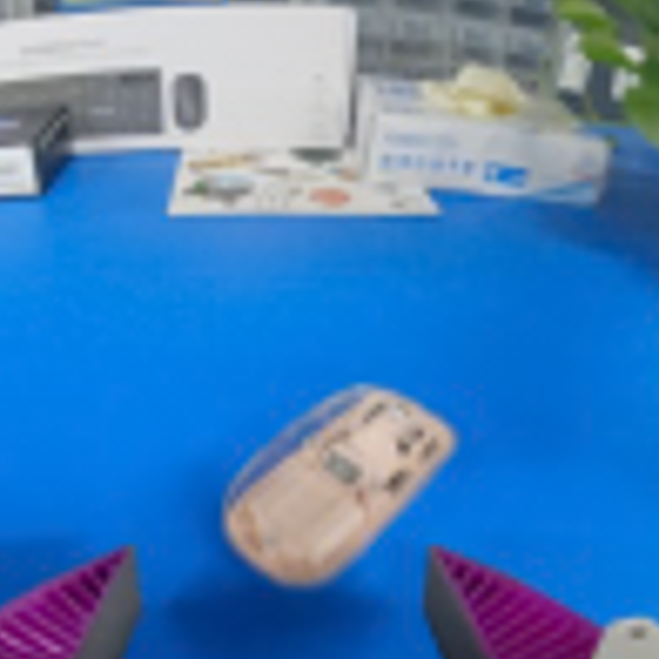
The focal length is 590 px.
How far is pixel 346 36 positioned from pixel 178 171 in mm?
194

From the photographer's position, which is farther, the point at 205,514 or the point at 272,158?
the point at 272,158

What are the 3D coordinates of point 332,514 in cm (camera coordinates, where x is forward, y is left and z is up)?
(22.0, -0.2, -7.1)

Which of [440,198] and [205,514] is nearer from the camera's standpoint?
[205,514]

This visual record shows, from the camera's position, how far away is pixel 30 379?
280 mm

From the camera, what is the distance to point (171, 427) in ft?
0.87

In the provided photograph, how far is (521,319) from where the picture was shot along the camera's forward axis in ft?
1.17

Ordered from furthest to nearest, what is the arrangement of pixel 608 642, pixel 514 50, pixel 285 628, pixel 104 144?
pixel 514 50
pixel 104 144
pixel 285 628
pixel 608 642

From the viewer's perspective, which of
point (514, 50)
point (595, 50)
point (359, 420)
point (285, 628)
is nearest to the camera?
point (285, 628)

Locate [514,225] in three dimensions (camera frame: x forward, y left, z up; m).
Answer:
(0.459, -0.152, 0.084)

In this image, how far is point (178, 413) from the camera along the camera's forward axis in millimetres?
274

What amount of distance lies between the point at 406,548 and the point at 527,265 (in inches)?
10.02

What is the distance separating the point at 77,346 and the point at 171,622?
17.3 cm

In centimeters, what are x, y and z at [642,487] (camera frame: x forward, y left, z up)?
(25.4, -15.7, -7.7)

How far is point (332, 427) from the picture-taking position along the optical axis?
25.4 cm

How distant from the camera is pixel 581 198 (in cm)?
50.6

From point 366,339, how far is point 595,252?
9.14 inches

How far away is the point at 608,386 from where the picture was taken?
313 mm

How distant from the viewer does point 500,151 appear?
0.48 m

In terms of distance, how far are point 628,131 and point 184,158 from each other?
0.64m

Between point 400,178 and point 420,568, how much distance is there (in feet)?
1.15

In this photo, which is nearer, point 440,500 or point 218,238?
point 440,500

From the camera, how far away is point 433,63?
1.869 feet
